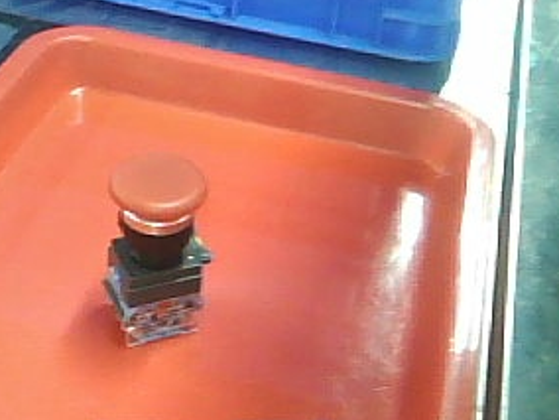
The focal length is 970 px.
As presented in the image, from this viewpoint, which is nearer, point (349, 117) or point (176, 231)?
point (176, 231)

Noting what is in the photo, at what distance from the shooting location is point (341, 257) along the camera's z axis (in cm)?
46.0

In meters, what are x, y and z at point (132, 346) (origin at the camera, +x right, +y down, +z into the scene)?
(-0.061, 0.056, 0.396)

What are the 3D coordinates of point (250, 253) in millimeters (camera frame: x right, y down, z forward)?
(-14, 20, 454)

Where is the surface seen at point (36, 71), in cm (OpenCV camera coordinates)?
(-13.1, -7.4, 51.9)

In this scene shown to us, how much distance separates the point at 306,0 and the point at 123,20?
118 mm

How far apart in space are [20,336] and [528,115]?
0.306 m

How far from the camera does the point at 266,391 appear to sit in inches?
15.24

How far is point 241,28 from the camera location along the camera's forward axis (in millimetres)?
626

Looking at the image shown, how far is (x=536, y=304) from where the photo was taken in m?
0.424

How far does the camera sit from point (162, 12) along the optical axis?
63.3 centimetres

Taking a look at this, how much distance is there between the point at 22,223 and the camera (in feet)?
1.479

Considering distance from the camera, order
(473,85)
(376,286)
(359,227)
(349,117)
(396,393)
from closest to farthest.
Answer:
(396,393), (376,286), (359,227), (349,117), (473,85)

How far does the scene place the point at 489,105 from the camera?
1.907ft

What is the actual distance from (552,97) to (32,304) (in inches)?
12.60

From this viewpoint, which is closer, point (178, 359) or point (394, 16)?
point (178, 359)

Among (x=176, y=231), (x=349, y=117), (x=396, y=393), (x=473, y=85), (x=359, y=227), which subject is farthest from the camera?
(x=473, y=85)

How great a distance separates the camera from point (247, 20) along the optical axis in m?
0.622

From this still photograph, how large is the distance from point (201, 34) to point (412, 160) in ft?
0.569

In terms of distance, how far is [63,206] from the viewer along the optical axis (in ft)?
1.527

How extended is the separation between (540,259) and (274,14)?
0.254 meters

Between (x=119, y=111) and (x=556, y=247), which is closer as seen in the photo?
(x=556, y=247)

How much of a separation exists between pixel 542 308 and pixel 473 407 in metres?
0.083
